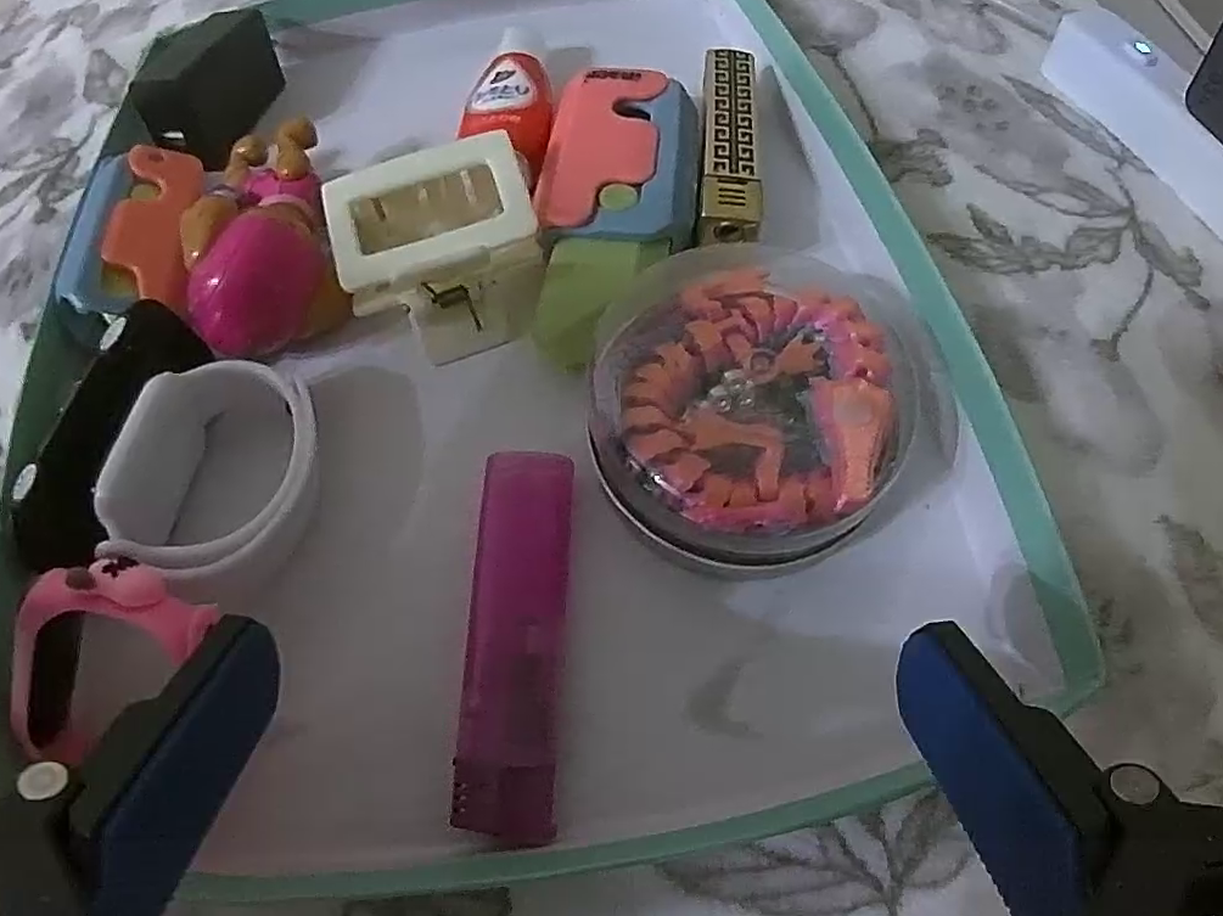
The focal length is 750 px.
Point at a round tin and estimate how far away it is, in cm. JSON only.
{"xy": [752, 399], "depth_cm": 14.9}
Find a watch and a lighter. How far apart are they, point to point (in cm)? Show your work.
Watch: at (205, 460), depth ≈ 17.2 cm
Lighter: at (515, 642), depth ≈ 14.0 cm
Difference in the image plane ≈ 8.8 cm
Depth difference = 17.2 - 14.0 = 3.2 cm
Straight-line distance = √(difference in the image plane² + depth difference²) = √(8.8² + 3.2²) = 9.4 cm
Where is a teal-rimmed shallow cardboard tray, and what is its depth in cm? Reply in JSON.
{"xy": [996, 399], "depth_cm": 14.1}
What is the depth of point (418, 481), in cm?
16.9
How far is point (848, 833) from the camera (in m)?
0.126
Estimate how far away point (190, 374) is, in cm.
15.7
